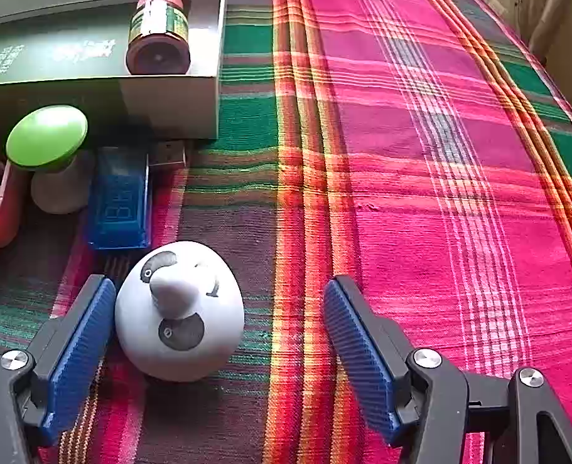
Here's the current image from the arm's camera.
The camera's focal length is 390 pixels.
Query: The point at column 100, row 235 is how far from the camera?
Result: 11.8 centimeters
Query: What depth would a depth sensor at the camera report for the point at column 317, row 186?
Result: 15.3 centimeters
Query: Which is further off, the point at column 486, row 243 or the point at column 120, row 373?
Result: the point at column 486, row 243
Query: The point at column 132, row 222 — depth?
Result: 12.1 centimeters
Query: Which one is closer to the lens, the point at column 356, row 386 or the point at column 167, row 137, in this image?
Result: the point at column 356, row 386
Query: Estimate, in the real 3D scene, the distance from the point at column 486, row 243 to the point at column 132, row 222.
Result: 13.9 centimeters
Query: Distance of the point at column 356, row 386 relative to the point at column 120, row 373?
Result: 7.0 centimeters
